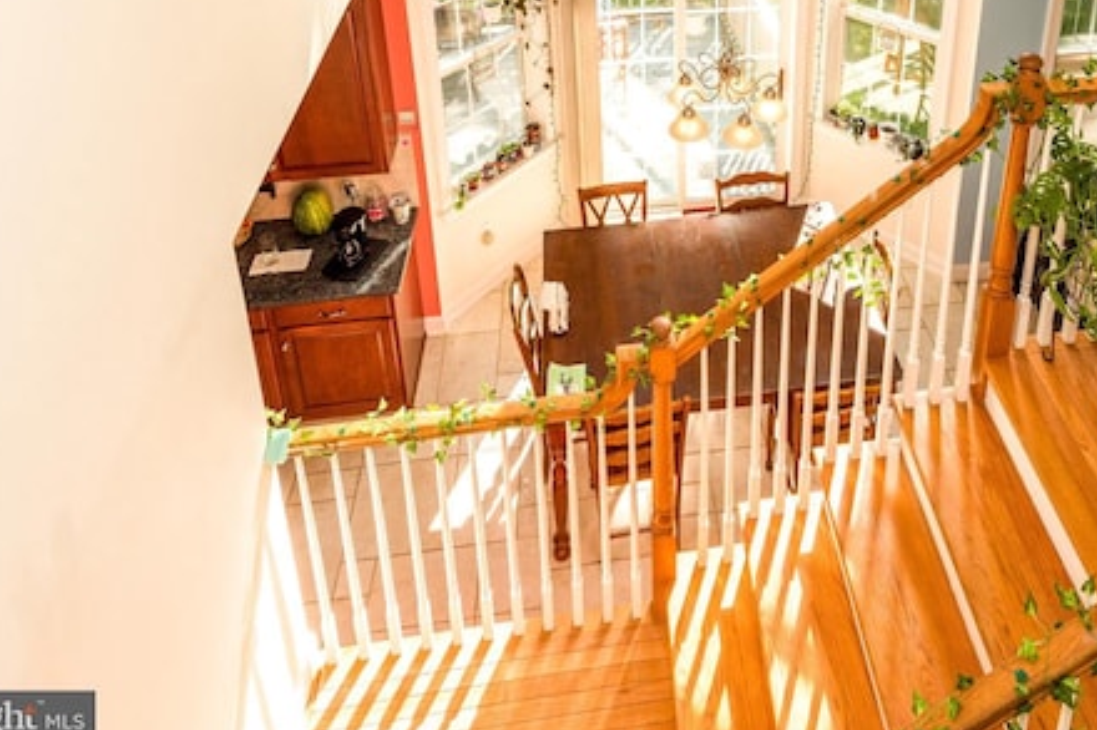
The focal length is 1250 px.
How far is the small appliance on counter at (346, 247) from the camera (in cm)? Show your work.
Endpoints: (354, 205), (343, 278)
Physical size ≈ 37.8 cm
Size in the image = √((354 − 343)² + (278 − 205)²) = 74 px
Depth = focal length × physical size / size in the image = 1250 × 37.8 / 74 = 638.5 cm
